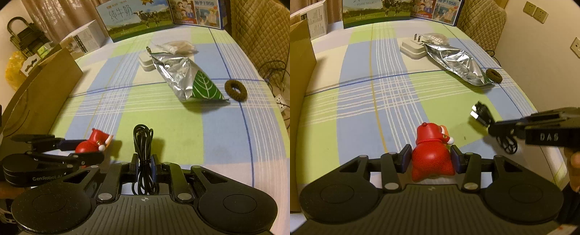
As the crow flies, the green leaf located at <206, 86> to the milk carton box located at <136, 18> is 43.9cm.
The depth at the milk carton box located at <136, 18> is 41.3cm.
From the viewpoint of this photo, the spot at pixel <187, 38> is 36.4cm away.
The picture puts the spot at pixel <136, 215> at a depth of 4.5cm.
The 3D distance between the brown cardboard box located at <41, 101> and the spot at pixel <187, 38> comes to 48.3cm.
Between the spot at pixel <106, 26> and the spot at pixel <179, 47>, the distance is 36.9cm.
